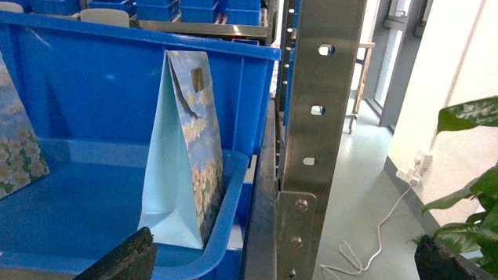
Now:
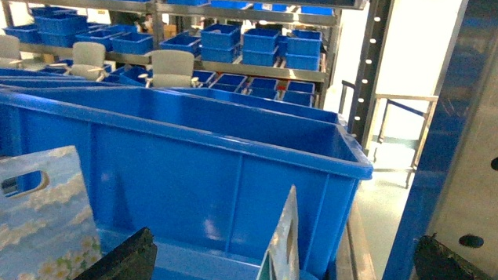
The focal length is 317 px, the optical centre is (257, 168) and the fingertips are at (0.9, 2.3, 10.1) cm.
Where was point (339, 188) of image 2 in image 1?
[254, 74]
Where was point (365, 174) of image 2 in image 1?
[274, 54]
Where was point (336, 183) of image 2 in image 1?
[252, 69]
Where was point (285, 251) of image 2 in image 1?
[191, 77]
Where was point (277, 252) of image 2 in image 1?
[177, 63]
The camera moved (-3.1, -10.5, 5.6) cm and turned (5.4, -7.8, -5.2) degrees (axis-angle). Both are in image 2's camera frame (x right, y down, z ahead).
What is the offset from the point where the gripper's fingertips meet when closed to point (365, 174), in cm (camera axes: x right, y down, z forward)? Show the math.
Match in image 1: (274, 54)
Lens distortion: small
Without the rotation = (274, 54) rotated by (-5.4, 7.8, 5.2) degrees = (326, 89)
Shift in y = 89 - 174 = -85 px
Pixels from centre = 89 - 168 = -79 px
Depth = (focal length · move down - pixels from centre · move ahead) / shift = (317 · (-10.5) - (-79) · 5.6) / (-85) = (-3328.5 - (-442.4)) / (-85) = -2886.1 / (-85) = 34.0 cm
Right of the camera = (x - centre x) · depth / focal length = (365 - 257) · 34.0 / 317 = 11.6 cm
Down from the camera = (y - centre y) · depth / focal length = (174 - 168) · 34.0 / 317 = 0.6 cm
Offset = (right, down, depth) - fingertips = (11.6, 0.6, 34.0) - (0.9, 2.3, 10.1) = (10.7, -1.7, 23.9) cm
Would the fingertips close on that exact spot? no
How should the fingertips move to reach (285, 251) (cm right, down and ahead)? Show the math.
Match in image 1: (191, 77)
Lens distortion: small
Without the rotation = (191, 77) rotated by (-5.4, 7.8, 5.2) degrees = (243, 106)
Shift in y = 106 - 251 = -145 px
Pixels from centre = 106 - 168 = -62 px
Depth = (focal length · move down - pixels from centre · move ahead) / shift = (317 · (-10.5) - (-62) · 5.6) / (-145) = (-3328.5 - (-347.2)) / (-145) = -2981.3 / (-145) = 20.6 cm
Right of the camera = (x - centre x) · depth / focal length = (285 - 257) · 20.6 / 317 = 1.8 cm
Down from the camera = (y - centre y) · depth / focal length = (251 - 168) · 20.6 / 317 = 5.4 cm
Offset = (right, down, depth) - fingertips = (1.8, 5.4, 20.6) - (0.9, 2.3, 10.1) = (0.9, 3.1, 10.5) cm
Would the fingertips close on that exact spot? no
